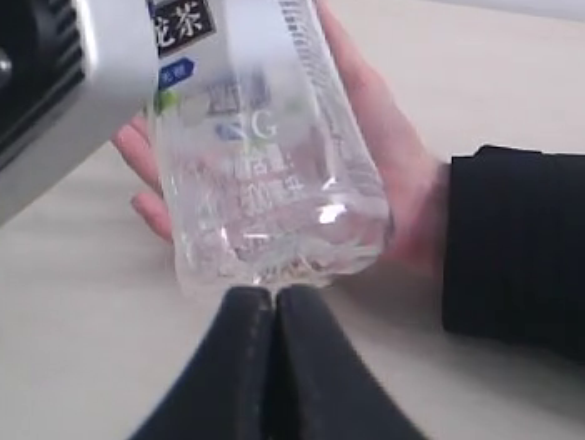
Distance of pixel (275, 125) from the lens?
0.223 meters

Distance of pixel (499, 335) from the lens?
0.381 meters

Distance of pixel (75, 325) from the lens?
0.405 meters

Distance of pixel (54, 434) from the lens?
0.362 meters

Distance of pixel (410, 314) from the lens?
0.421 meters

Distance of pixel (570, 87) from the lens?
0.582 meters

